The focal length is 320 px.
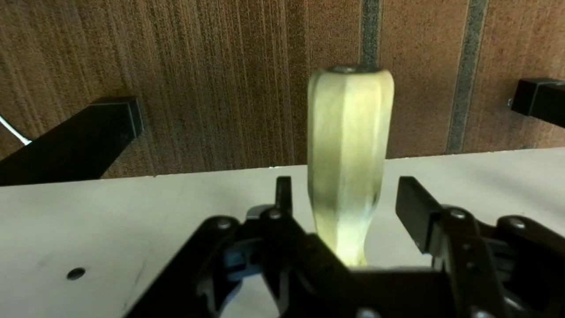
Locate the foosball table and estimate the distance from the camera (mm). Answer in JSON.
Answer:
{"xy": [176, 212], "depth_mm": 334}

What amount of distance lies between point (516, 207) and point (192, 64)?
0.817 meters

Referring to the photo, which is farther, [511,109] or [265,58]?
[511,109]

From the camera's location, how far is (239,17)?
860 mm

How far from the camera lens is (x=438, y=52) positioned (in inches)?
37.69

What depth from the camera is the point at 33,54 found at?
33.50 inches

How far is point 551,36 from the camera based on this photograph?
975 millimetres

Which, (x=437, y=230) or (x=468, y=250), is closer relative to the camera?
(x=468, y=250)

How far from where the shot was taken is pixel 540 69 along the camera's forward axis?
1.018 meters

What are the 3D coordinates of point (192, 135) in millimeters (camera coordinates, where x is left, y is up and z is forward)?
(282, 75, 984)

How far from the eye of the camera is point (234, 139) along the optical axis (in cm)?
100.3

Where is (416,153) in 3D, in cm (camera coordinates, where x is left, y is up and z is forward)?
(-44.5, 2.2, 109.7)

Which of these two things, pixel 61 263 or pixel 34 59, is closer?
pixel 61 263

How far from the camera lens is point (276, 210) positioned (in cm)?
12.6

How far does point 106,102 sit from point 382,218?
0.832 m

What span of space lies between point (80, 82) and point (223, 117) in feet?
1.300

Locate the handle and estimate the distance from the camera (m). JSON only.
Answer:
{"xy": [351, 145], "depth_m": 0.127}

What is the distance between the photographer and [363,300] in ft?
0.242

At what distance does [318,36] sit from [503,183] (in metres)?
0.669
